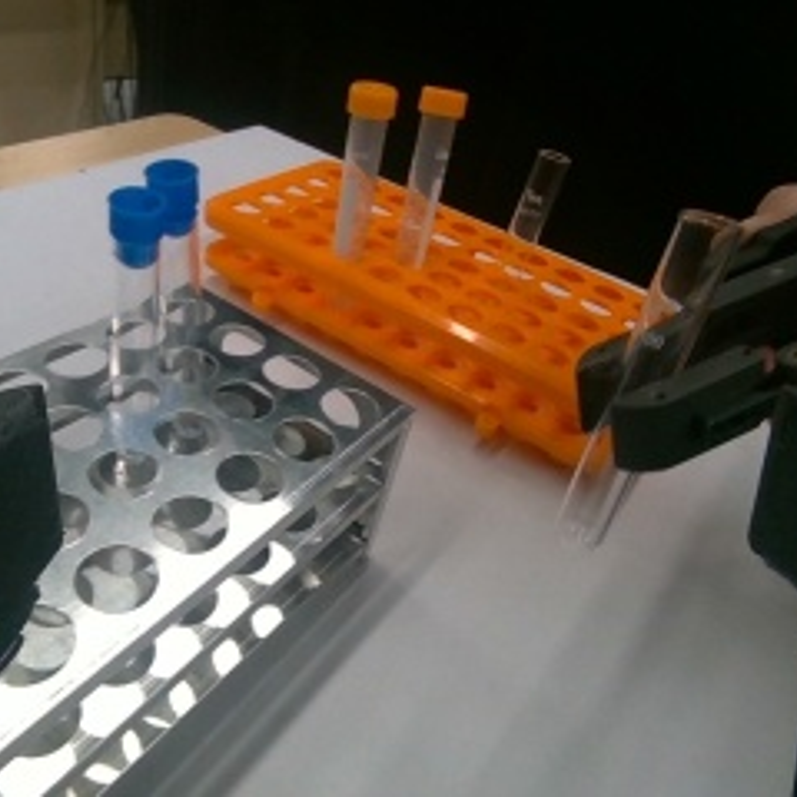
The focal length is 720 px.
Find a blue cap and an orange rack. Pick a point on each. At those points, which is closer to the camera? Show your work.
Blue cap: at (134, 207), depth ≈ 20.6 cm
Orange rack: at (483, 323), depth ≈ 33.6 cm
Depths: 20.6 < 33.6
Answer: blue cap
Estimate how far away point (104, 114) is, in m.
1.82
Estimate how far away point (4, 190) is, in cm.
46.0
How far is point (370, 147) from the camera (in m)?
0.33
